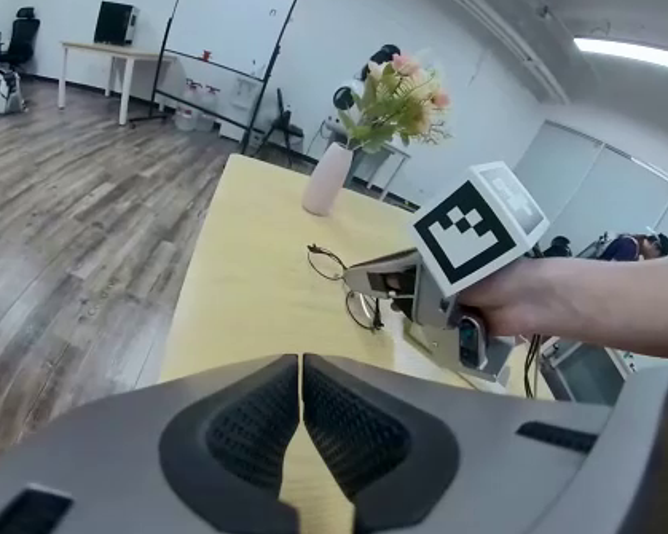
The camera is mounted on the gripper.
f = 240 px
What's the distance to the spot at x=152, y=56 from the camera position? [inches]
Approx. 58.3in
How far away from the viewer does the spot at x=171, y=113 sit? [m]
Approx. 2.288m
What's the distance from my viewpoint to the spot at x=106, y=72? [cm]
Approx. 171.1cm
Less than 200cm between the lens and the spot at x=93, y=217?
Yes
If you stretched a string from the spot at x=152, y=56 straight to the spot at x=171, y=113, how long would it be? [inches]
Approx. 34.0in
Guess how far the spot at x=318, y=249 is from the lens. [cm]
Approx. 34.3cm
